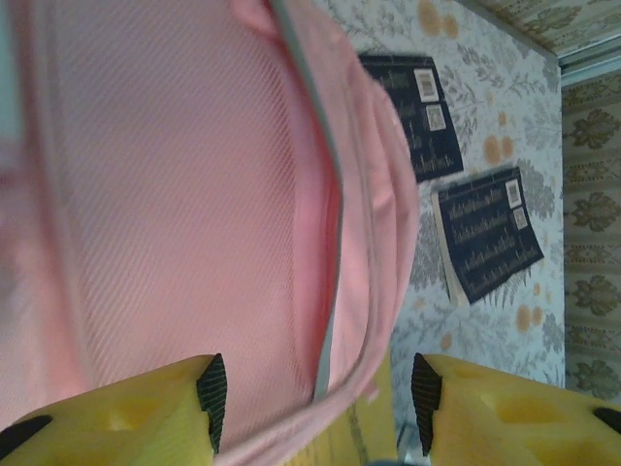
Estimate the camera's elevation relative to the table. 26.4 cm
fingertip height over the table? 18.7 cm
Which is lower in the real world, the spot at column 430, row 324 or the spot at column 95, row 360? the spot at column 430, row 324
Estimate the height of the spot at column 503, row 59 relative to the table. 0.0 cm
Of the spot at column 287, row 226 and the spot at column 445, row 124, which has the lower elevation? the spot at column 445, row 124
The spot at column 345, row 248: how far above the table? 11.4 cm
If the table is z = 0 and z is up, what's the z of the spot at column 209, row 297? 10.0 cm
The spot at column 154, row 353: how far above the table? 9.9 cm
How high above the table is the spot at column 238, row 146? 10.0 cm
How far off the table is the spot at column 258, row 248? 10.2 cm
